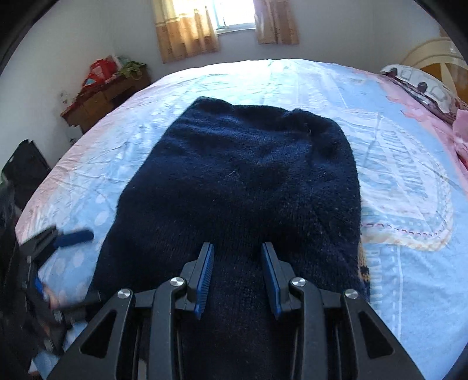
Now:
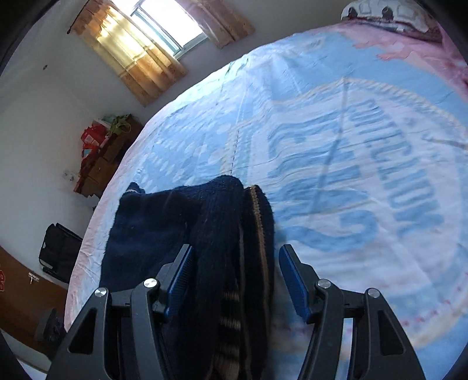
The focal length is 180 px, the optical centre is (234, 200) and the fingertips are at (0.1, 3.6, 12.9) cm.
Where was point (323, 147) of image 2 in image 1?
[366, 140]
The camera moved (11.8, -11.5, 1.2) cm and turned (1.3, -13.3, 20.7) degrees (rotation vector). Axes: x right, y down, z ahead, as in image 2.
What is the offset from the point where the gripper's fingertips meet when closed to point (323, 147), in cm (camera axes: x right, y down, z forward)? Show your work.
Same point in image 1: (366, 140)
Lens distortion: too large to triangulate
Depth by eye ≈ 16.0 cm
Right of the camera ≈ 9.0 cm
Down from the camera ≈ -5.4 cm
From the fingertips = (right, down, depth) - fingertips = (9.0, -5.4, 16.0) - (0.1, 3.6, 12.9) = (8.9, -9.0, 3.1) cm
Between the fingers? no
